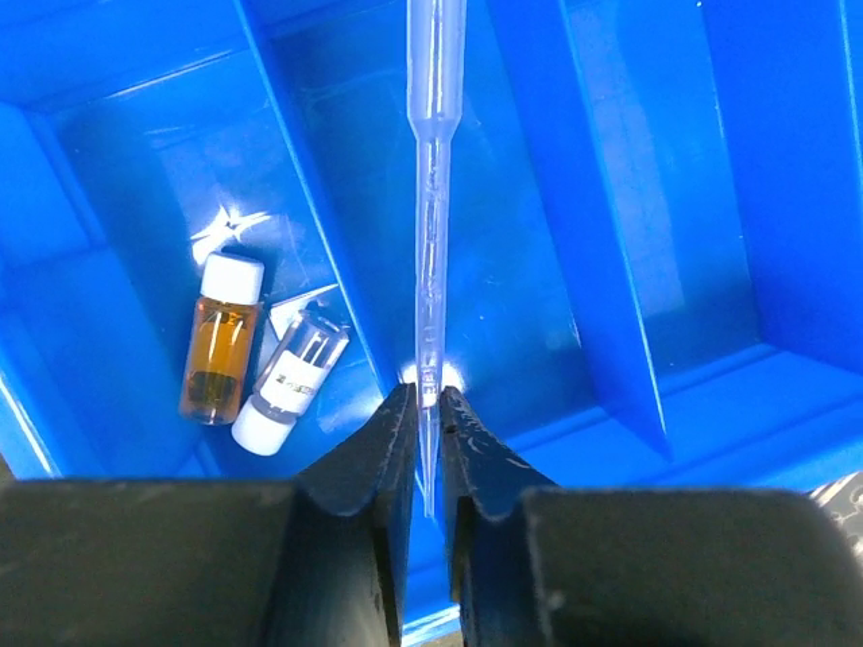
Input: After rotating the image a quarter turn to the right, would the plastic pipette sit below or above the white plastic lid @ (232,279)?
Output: Below
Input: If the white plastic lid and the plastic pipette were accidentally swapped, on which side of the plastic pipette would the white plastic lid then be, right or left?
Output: Right
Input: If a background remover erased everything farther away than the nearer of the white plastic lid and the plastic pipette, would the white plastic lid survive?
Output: No
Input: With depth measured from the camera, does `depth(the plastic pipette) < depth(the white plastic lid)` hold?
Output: Yes
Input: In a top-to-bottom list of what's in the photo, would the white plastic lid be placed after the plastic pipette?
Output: Yes
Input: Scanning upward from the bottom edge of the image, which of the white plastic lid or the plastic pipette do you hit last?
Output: The plastic pipette
